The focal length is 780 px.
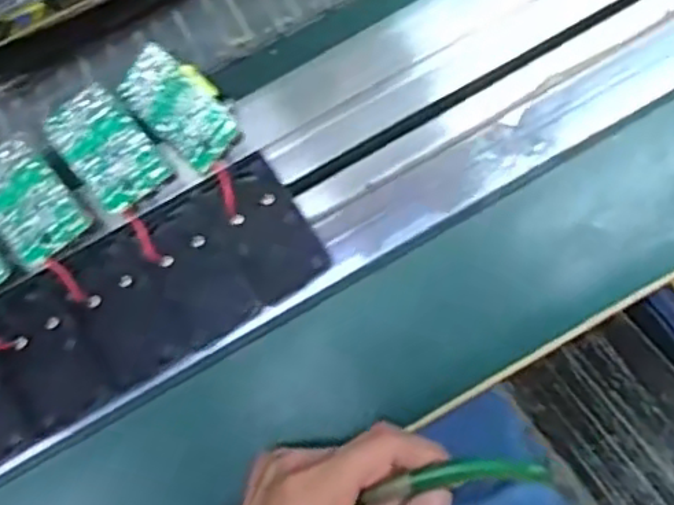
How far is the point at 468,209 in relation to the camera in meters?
0.41

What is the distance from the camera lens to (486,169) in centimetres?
41.0

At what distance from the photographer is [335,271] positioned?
1.322 ft

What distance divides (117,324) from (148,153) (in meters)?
0.09

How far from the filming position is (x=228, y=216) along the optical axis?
15.79 inches

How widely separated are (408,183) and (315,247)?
60 millimetres

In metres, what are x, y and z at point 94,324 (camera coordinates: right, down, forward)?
(-0.125, 0.036, 0.401)

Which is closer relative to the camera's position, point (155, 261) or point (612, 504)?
point (155, 261)

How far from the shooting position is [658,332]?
830mm

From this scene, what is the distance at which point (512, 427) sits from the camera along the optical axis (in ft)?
3.73

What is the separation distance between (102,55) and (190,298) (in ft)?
0.58

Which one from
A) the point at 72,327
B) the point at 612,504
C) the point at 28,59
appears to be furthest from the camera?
the point at 612,504

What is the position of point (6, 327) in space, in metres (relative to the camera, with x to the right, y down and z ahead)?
(-0.172, 0.038, 0.403)

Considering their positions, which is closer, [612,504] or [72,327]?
[72,327]

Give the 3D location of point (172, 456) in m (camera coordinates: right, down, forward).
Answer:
(-0.106, 0.127, 0.508)

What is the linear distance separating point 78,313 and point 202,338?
6.7 centimetres

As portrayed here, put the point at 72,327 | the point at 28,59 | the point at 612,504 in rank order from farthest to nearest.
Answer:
1. the point at 612,504
2. the point at 28,59
3. the point at 72,327

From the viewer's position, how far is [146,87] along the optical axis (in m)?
0.39

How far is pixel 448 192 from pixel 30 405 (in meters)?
0.24

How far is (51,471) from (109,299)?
129 millimetres

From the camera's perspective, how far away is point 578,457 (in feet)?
3.58

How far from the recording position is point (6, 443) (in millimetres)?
386

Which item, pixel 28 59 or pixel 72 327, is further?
pixel 28 59
